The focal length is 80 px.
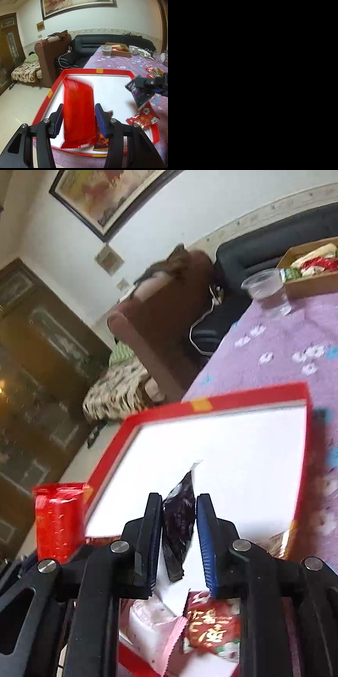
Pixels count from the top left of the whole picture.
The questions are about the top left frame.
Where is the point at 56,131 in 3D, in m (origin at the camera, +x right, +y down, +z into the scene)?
(-0.027, 0.048, 0.067)

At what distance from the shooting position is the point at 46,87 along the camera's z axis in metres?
1.49

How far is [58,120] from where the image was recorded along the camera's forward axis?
7.8 cm

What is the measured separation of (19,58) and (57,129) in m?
3.29

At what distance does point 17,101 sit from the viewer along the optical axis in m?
1.24

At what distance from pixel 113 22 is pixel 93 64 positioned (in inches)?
64.13

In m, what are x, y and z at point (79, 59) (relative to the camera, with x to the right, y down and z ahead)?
(-0.084, -0.463, 1.458)

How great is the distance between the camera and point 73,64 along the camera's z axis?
1.28 meters

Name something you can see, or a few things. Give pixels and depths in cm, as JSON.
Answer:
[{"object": "red wafer packet", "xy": [79, 114], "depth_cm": 10.1}, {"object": "red-rimmed tray", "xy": [114, 71], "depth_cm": 28.0}]

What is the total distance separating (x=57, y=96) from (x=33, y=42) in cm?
282.6

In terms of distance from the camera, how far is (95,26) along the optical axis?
4.693 ft

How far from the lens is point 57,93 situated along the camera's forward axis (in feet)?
0.74

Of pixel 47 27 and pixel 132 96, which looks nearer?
pixel 132 96

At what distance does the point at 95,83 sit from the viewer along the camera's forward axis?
25.8 cm

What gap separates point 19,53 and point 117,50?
3.19 meters

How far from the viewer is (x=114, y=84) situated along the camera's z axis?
0.827 ft

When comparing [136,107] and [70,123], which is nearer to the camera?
[70,123]

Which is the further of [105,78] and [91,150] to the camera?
[105,78]
